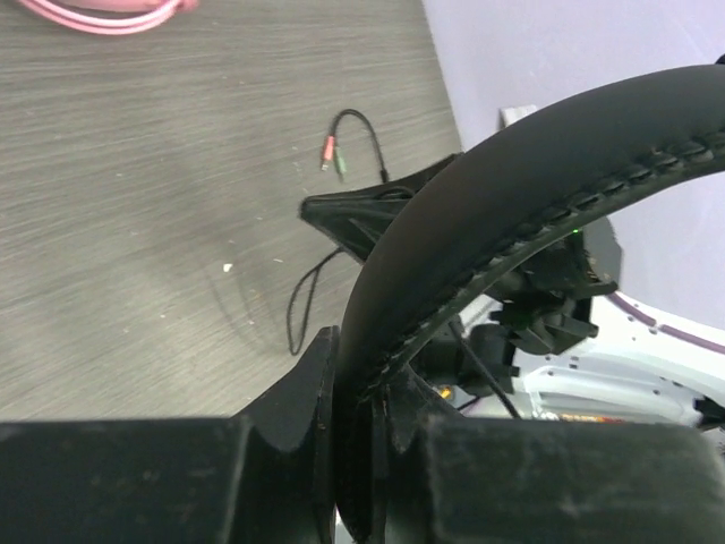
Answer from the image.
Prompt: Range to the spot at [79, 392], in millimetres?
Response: 393 mm from the camera.

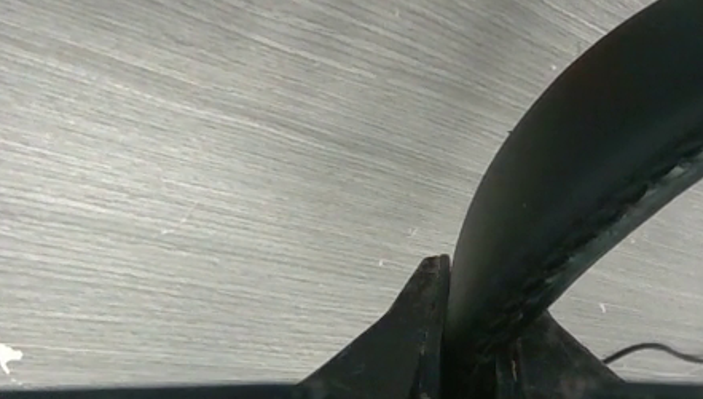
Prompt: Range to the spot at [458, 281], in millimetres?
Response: 94 mm from the camera.

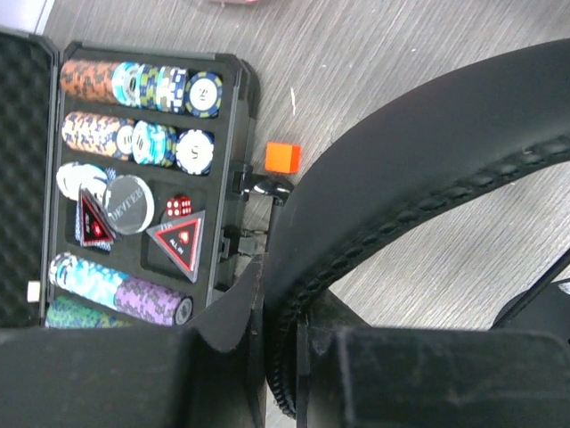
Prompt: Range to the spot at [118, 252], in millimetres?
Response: 397 mm from the camera.

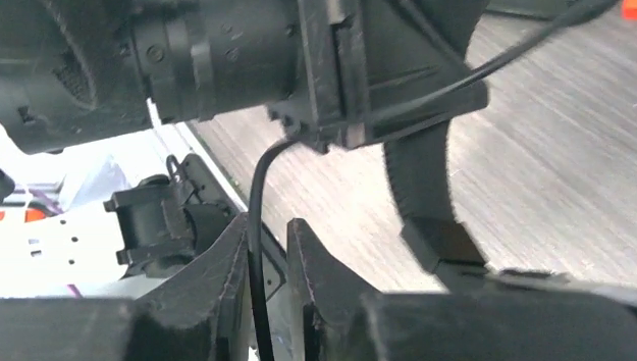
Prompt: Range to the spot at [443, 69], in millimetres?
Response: 203 mm from the camera.

